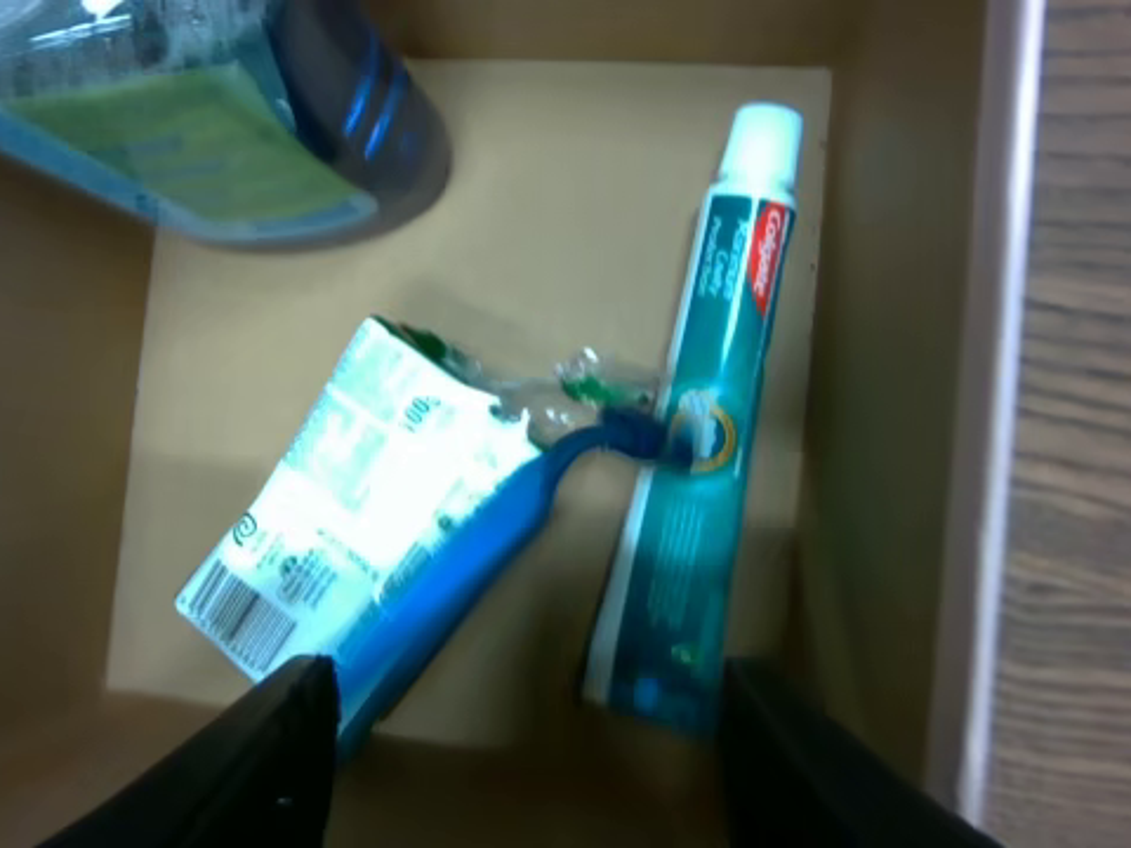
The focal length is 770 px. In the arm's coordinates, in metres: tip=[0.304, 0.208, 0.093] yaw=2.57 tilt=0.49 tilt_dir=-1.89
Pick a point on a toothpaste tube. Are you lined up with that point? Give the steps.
Toothpaste tube: pixel (658, 625)
Going straight down, the gripper lands at: (567, 574)
Gap right in the picture: about 0.022 m
Gap up in the picture: about -0.007 m
Picture right, in the arm's axes = (cos(yaw), sin(yaw)) = (cos(2.57), sin(2.57)) = (-0.841, 0.541)
Picture up, in the arm's axes = (-sin(yaw), cos(yaw)) = (-0.541, -0.841)
Move = gap right * picture right + gap up * picture up = 0.022 * (-0.841, 0.541) + (-0.007) * (-0.541, -0.841) = (-0.015, 0.018) m
Target = tip + move = (0.304, 0.208) + (-0.015, 0.018) = (0.289, 0.226) m
Length of the move = sqrt((-0.015)^2 + 0.018^2) = 0.023 m
Lined up (within 0.02 m)? 0.023 >= 0.02, so no
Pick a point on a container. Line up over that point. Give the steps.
Container: pixel (62, 363)
Going straight down, the gripper lands at: (567, 574)
Gap right in the picture: about -0.121 m
Gap up in the picture: about 0.052 m
Picture right, in the arm's axes = (cos(yaw), sin(yaw)) = (cos(2.57), sin(2.57)) = (-0.841, 0.541)
Picture up, in the arm's axes = (-sin(yaw), cos(yaw)) = (-0.541, -0.841)
Move = gap right * picture right + gap up * picture up = -0.121 * (-0.841, 0.541) + 0.052 * (-0.541, -0.841) = (0.074, -0.109) m
Target = tip + move = (0.304, 0.208) + (0.074, -0.109) = (0.378, 0.099) m
Length of the move = sqrt(0.074^2 + (-0.109)^2) = 0.132 m
Already lined up (within 0.02 m)? 0.132 >= 0.02, so no
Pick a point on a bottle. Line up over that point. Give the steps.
Bottle: pixel (229, 114)
Going straight down, the gripper lands at: (567, 574)
Gap right in the picture: about -0.054 m
Gap up in the picture: about 0.089 m
Picture right, in the arm's axes = (cos(yaw), sin(yaw)) = (cos(2.57), sin(2.57)) = (-0.841, 0.541)
Picture up, in the arm's axes = (-sin(yaw), cos(yaw)) = (-0.541, -0.841)
Move = gap right * picture right + gap up * picture up = -0.054 * (-0.841, 0.541) + 0.089 * (-0.541, -0.841) = (-0.003, -0.104) m
Target = tip + move = (0.304, 0.208) + (-0.003, -0.104) = (0.301, 0.104) m
Length of the move = sqrt((-0.003)^2 + (-0.104)^2) = 0.104 m
Already lined up (within 0.02 m)? 0.104 >= 0.02, so no
